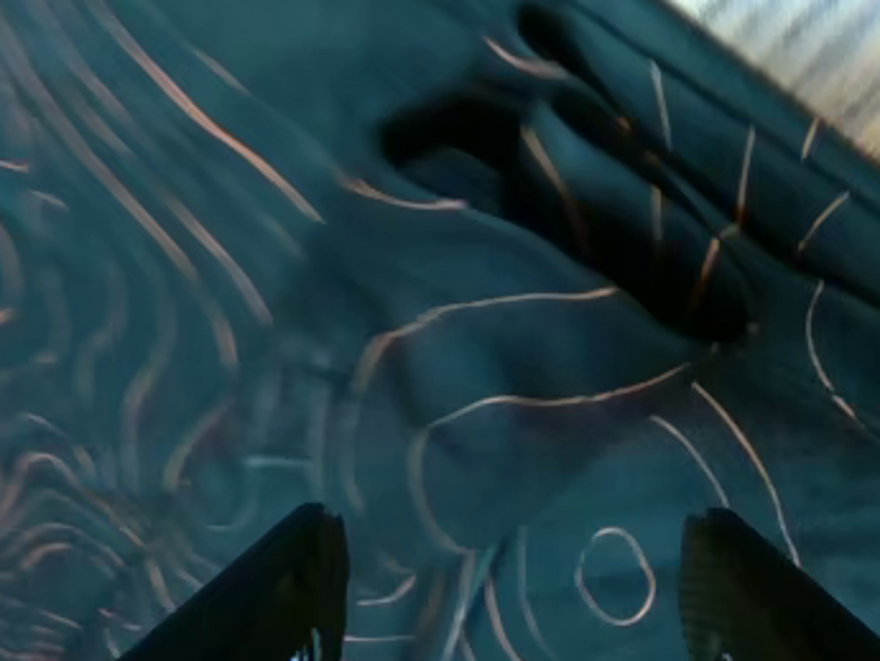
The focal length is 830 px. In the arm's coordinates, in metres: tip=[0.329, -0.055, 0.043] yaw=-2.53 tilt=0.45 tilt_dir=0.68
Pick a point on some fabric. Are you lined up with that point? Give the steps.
Fabric: pixel (327, 215)
Going straight down, the gripper lands at: (644, 337)
Offset right in the image: about -0.063 m
Offset up in the image: about 0.009 m
Image right, in the arm's axes = (cos(yaw), sin(yaw)) = (cos(-2.53), sin(-2.53)) = (-0.819, -0.574)
Image up, in the arm's axes = (-sin(yaw), cos(yaw)) = (0.574, -0.819)
Move = offset right * image right + offset up * image up = -0.063 * (-0.819, -0.574) + 0.009 * (0.574, -0.819) = (0.057, 0.029) m
Target = tip + move = (0.329, -0.055) + (0.057, 0.029) = (0.386, -0.026) m
Length of the move = sqrt(0.057^2 + 0.029^2) = 0.064 m
Lined up (within 0.02 m)? 0.064 >= 0.02, so no
